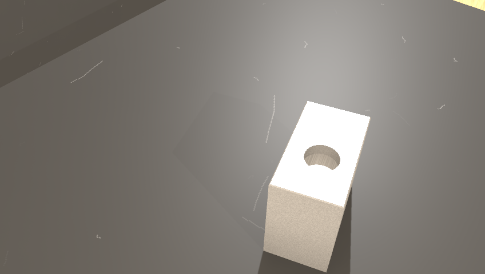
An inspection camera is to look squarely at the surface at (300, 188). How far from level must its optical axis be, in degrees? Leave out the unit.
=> 90
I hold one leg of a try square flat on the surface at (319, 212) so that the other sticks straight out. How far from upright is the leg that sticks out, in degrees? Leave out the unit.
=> 90
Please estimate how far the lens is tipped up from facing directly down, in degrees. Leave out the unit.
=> 45
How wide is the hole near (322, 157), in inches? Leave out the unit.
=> 0.7
